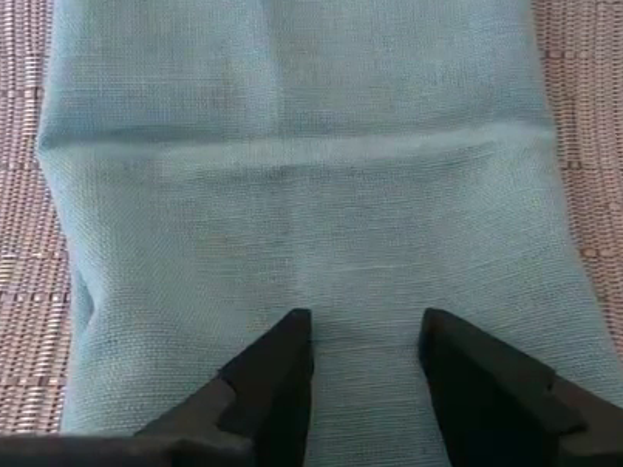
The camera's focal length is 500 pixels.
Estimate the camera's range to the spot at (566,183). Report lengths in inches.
5.2
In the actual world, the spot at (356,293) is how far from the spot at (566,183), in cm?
6.7
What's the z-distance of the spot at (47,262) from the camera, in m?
0.127
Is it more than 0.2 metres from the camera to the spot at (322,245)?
no
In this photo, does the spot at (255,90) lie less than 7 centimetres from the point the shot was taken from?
no
